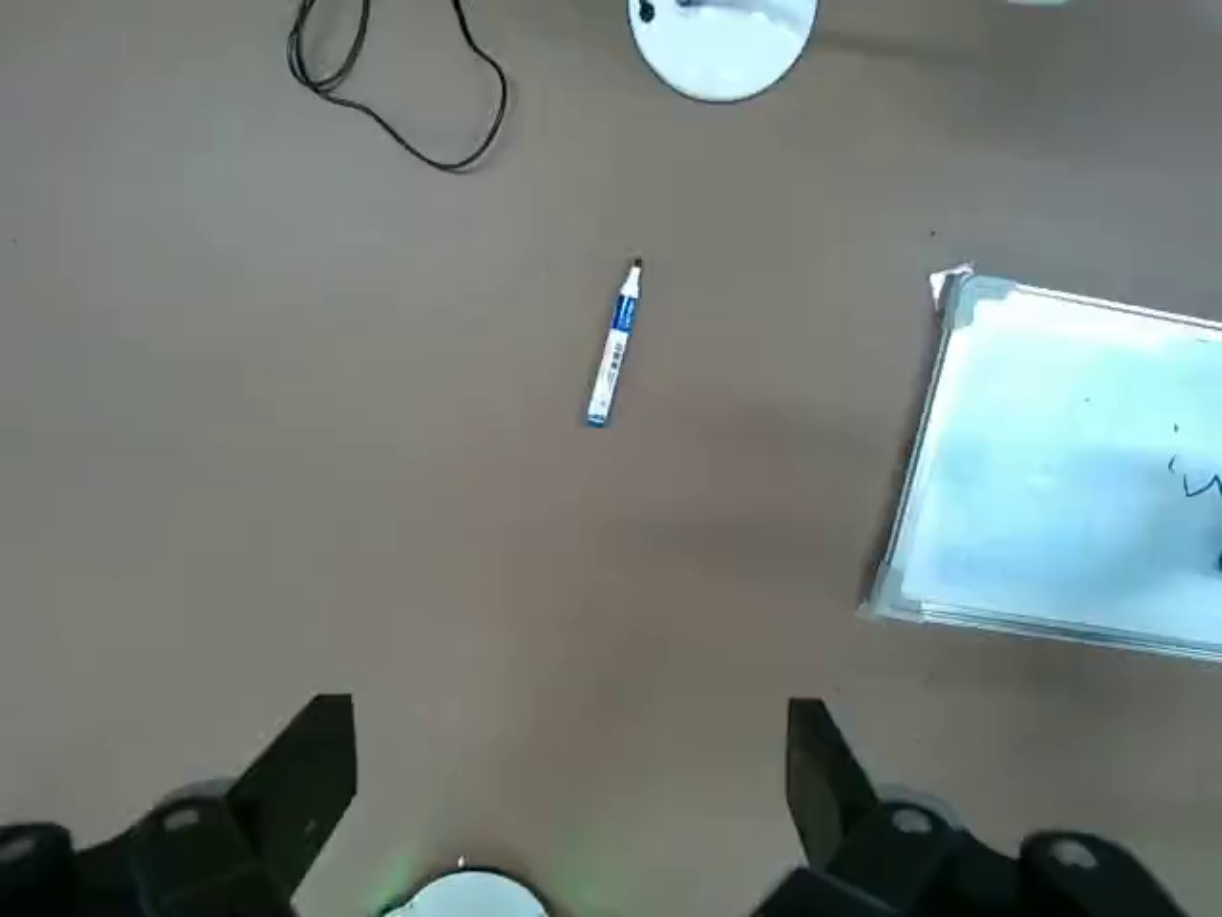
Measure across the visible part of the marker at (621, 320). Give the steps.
True size: about 13.6 cm
Edge pixels: (594, 424), (638, 258)
Apparent size = sqrt((638 - 594)^2 + (424 - 258)^2) = 172 px
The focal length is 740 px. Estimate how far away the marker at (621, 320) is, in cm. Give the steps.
Distance = focal length * true size / apparent size = 740 * 13.6 / 172 = 58.5 cm
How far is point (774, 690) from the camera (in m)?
0.671
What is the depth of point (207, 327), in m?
0.585
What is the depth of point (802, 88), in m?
0.566
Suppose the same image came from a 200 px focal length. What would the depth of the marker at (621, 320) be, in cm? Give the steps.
Distance = focal length * true size / apparent size = 200 * 13.6 / 172 = 15.8 cm
